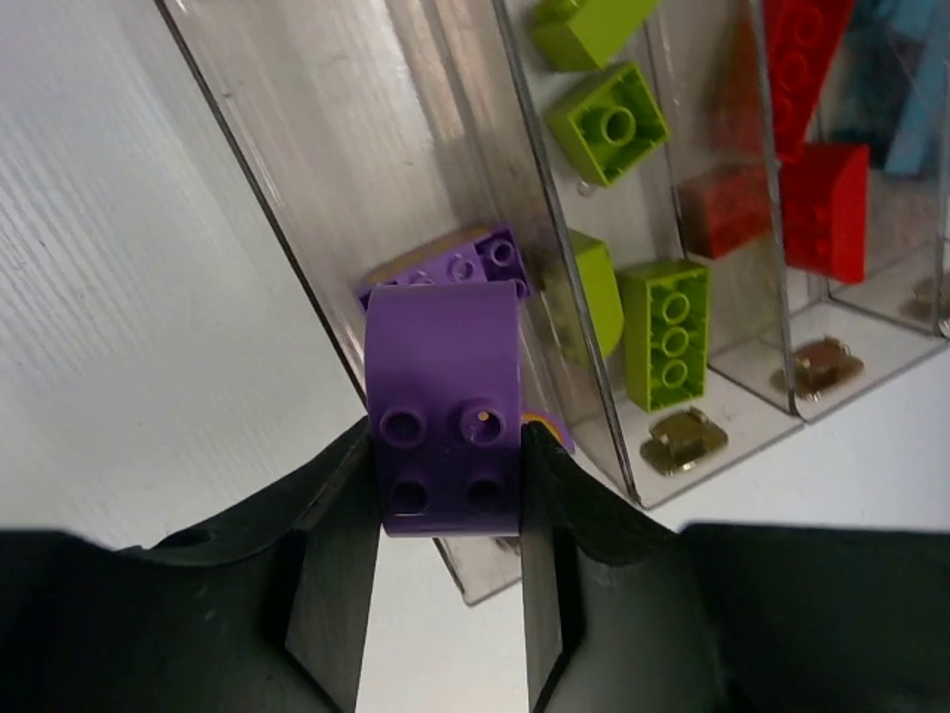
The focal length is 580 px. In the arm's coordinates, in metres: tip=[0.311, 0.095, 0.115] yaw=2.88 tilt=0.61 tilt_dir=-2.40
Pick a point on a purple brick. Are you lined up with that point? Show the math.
Purple brick: pixel (446, 389)
Going straight down, the gripper lands at: (447, 432)
Offset right in the picture ≈ -0.008 m
Offset up in the picture ≈ 0.021 m
Picture right, in the arm's axes = (cos(yaw), sin(yaw)) = (cos(2.88), sin(2.88)) = (-0.966, 0.259)
Picture up, in the arm's axes = (-sin(yaw), cos(yaw)) = (-0.259, -0.966)
Move = offset right × picture right + offset up × picture up = -0.008 × (-0.966, 0.259) + 0.021 × (-0.259, -0.966) = (0.002, -0.022) m
Target = tip + move = (0.311, 0.095) + (0.002, -0.022) = (0.313, 0.073) m
Distance to move = √(0.002² + (-0.022)²) = 0.022 m
Lined up (within 0.02 m)? 0.022 ≥ 0.02, so no
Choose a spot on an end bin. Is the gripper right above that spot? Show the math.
End bin: pixel (334, 193)
Going straight down, the gripper lands at: (447, 432)
Offset right in the picture ≈ -0.011 m
Offset up in the picture ≈ 0.051 m
Picture right, in the arm's axes = (cos(yaw), sin(yaw)) = (cos(2.88), sin(2.88)) = (-0.966, 0.259)
Picture up, in the arm's axes = (-sin(yaw), cos(yaw)) = (-0.259, -0.966)
Move = offset right × picture right + offset up × picture up = -0.011 × (-0.966, 0.259) + 0.051 × (-0.259, -0.966) = (-0.003, -0.052) m
Target = tip + move = (0.311, 0.095) + (-0.003, -0.052) = (0.308, 0.043) m
Distance to move = √((-0.003)² + (-0.052)²) = 0.052 m
Lined up (within 0.02 m)? 0.052 ≥ 0.02, so no
